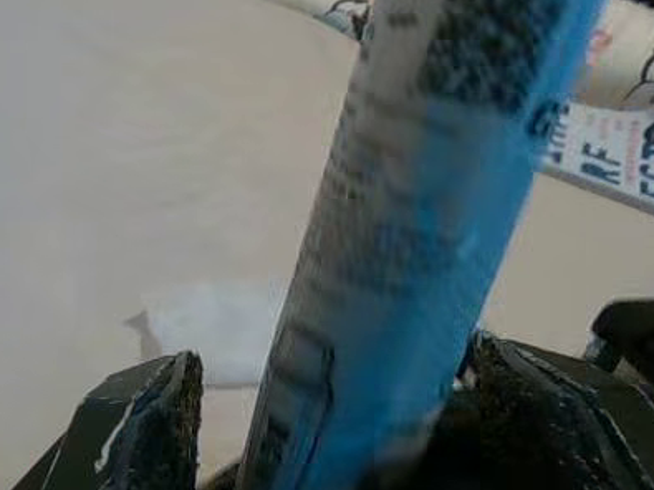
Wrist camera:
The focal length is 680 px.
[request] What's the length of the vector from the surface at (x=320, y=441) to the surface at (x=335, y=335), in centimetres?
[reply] 1.6
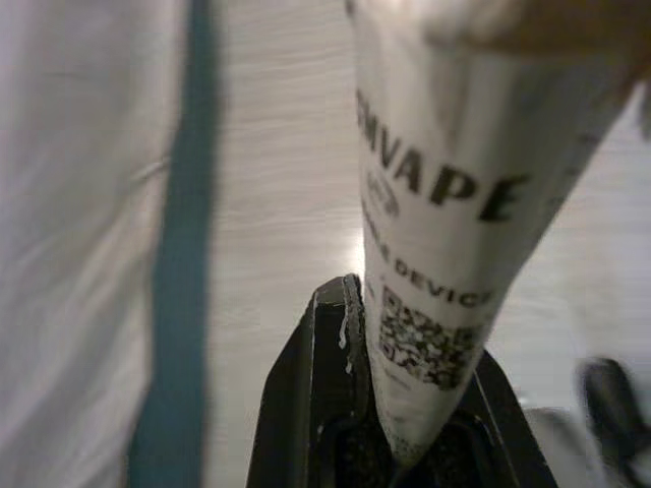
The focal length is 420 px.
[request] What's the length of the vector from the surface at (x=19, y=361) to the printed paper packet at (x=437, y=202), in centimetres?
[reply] 44.1
